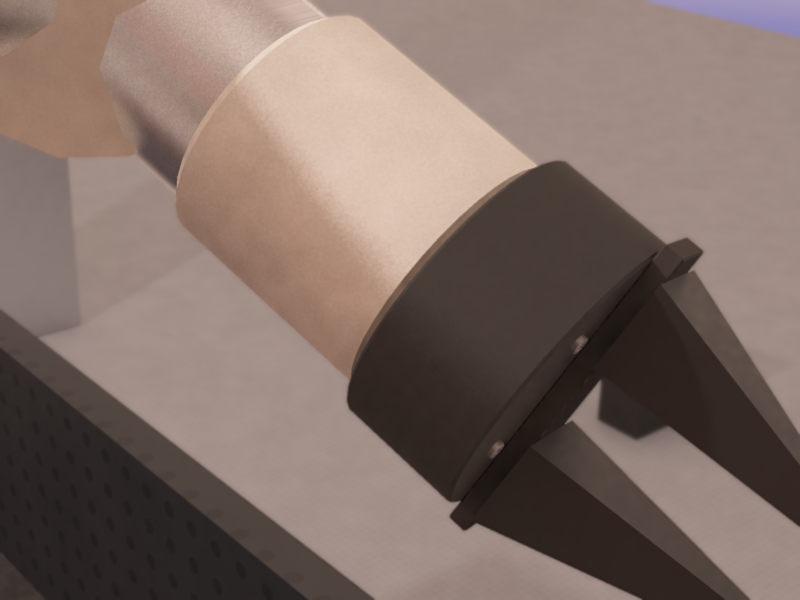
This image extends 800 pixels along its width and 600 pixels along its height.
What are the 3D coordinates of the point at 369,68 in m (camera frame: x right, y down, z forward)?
(-0.008, -0.057, 0.341)

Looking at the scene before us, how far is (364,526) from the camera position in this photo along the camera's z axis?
188.5 centimetres

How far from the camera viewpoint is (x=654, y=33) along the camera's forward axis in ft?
15.03

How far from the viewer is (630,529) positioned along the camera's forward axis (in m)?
0.33

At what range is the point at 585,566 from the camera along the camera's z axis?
0.34 m

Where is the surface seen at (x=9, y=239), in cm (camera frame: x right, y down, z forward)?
(-65.1, -10.1, 229.0)

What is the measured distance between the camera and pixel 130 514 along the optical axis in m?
0.62

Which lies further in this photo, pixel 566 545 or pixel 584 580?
pixel 584 580

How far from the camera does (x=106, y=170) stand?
3.20 meters

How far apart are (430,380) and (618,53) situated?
414.2 centimetres

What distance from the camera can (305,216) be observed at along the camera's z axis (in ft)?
1.08

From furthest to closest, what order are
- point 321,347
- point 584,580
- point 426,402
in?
point 584,580, point 321,347, point 426,402

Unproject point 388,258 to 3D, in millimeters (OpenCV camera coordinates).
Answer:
(-3, -10, 322)

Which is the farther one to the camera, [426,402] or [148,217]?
[148,217]

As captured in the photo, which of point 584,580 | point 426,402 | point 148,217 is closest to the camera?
point 426,402

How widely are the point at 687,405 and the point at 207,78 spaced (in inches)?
5.60

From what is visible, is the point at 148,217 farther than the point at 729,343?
Yes

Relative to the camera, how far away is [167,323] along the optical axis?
2456 millimetres

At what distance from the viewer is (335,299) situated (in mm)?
330

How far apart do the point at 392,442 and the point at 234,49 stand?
0.347ft

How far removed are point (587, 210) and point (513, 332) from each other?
3.8 centimetres

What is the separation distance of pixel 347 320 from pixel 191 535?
0.28 m
